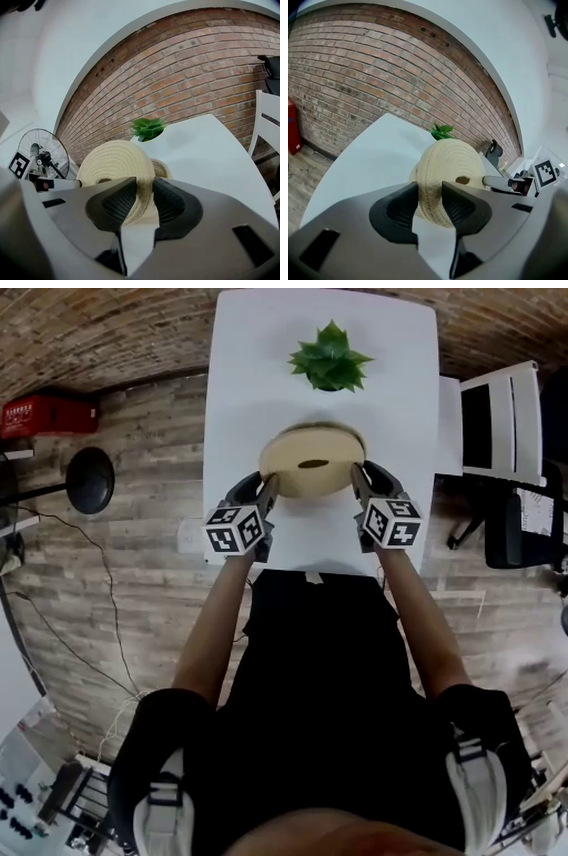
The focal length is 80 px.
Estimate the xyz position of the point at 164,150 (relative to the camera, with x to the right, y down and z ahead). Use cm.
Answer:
(9.2, 3.9, 30.4)

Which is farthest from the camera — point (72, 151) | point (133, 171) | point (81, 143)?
point (72, 151)

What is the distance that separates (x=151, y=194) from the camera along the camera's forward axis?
104mm

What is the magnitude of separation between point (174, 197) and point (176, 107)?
0.568m

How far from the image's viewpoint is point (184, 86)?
16.70 inches

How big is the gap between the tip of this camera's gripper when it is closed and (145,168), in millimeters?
16

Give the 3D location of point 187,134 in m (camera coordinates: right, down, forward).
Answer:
(0.228, -0.024, 0.359)

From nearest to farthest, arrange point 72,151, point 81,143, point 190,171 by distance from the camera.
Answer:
1. point 190,171
2. point 81,143
3. point 72,151

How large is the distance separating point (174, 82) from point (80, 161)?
235.6 cm

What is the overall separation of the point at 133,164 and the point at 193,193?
3.44 inches

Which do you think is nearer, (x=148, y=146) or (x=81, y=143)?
(x=148, y=146)

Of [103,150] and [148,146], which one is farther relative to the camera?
[148,146]

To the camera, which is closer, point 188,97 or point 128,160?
point 128,160

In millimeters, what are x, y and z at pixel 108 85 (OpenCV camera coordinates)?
(-273, -457, 595)

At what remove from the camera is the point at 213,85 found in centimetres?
34.3

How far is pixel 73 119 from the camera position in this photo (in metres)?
1.030

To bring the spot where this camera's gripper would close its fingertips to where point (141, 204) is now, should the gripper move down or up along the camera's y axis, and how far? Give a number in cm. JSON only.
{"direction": "down", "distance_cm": 4.2}

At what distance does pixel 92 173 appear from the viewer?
16.1 centimetres

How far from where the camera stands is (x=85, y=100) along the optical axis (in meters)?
0.764

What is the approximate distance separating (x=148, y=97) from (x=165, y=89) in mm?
136

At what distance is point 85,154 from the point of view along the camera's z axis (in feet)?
4.729

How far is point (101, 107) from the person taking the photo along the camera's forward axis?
28.94 inches

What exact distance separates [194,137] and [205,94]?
1.116ft

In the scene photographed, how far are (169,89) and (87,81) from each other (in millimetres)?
767

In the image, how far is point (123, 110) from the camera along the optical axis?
0.673 m

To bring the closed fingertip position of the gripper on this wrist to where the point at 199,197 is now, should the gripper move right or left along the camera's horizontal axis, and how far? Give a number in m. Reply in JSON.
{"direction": "right", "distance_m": 0.050}

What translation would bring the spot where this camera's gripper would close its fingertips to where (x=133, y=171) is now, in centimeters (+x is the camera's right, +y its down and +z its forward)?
(-1.0, -0.3, 1.3)
